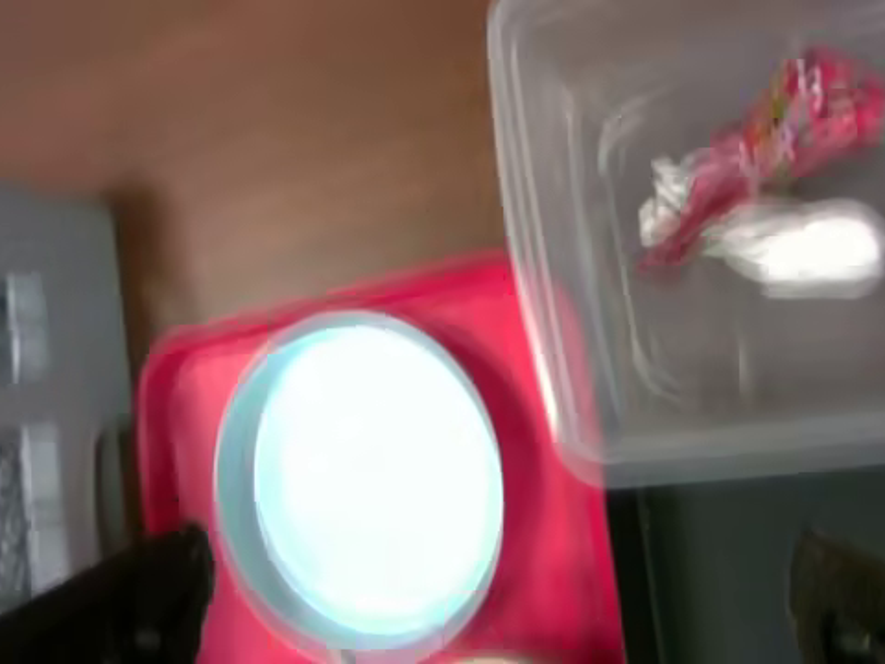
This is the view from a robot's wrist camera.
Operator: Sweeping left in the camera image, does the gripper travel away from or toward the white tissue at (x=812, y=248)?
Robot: away from
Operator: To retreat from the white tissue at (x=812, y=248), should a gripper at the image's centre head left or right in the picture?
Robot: left
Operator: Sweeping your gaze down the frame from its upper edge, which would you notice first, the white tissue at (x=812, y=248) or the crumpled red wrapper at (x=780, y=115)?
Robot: the crumpled red wrapper
